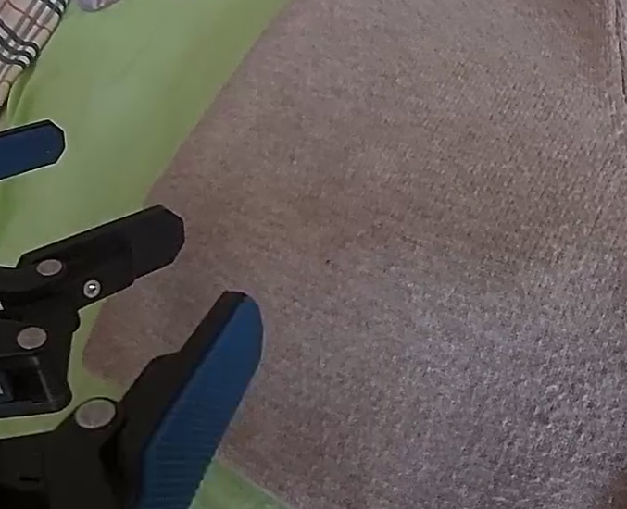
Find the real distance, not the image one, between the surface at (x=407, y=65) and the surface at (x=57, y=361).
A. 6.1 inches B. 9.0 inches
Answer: A
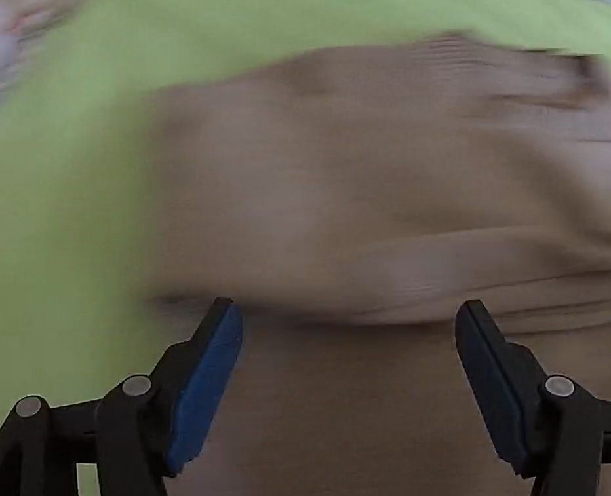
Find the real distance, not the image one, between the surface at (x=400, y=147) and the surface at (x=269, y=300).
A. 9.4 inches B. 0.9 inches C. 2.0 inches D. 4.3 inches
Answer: D
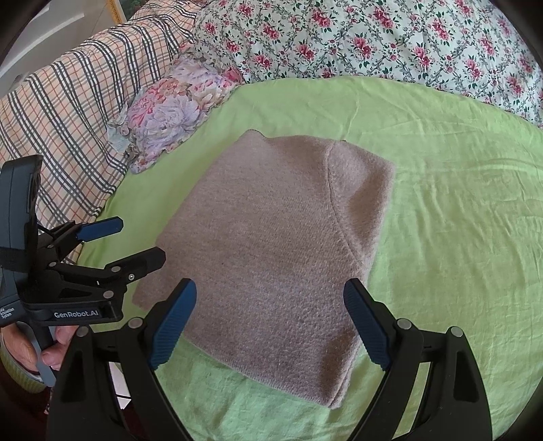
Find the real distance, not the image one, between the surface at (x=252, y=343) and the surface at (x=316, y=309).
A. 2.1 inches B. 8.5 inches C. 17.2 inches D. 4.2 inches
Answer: A
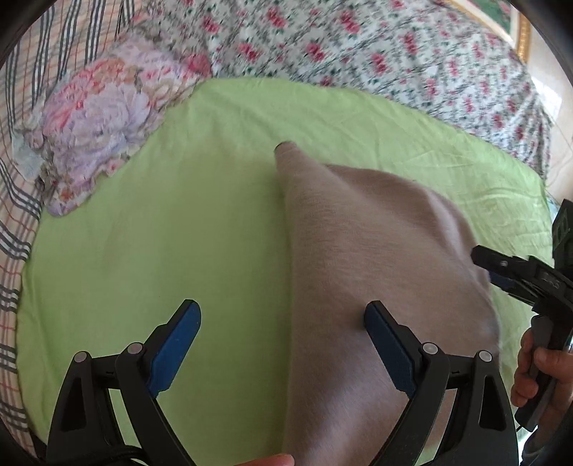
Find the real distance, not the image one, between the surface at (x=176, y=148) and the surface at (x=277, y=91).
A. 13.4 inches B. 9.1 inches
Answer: B
